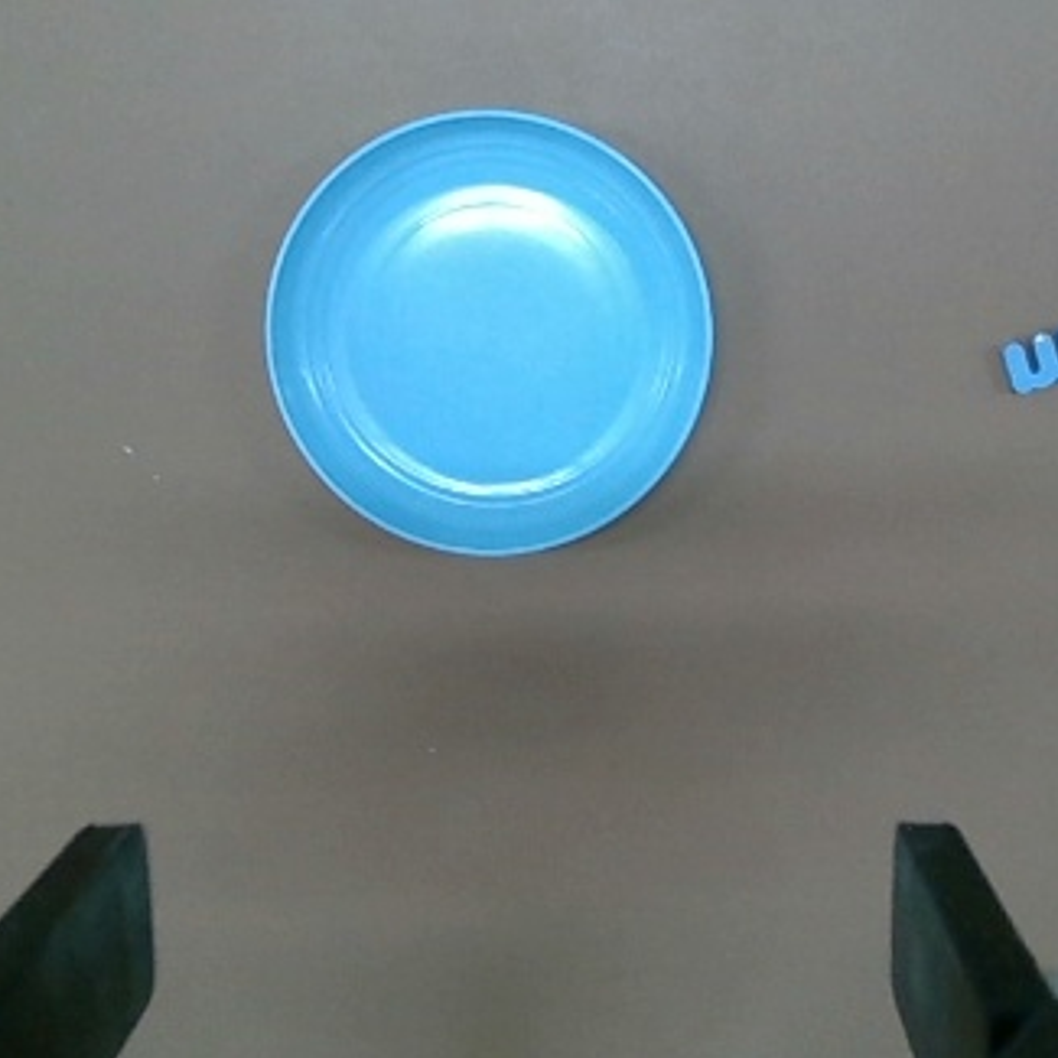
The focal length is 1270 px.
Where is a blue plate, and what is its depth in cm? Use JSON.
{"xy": [489, 304], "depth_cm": 57.1}
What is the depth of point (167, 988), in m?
0.62
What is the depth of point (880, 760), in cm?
60.4
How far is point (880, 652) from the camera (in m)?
0.60
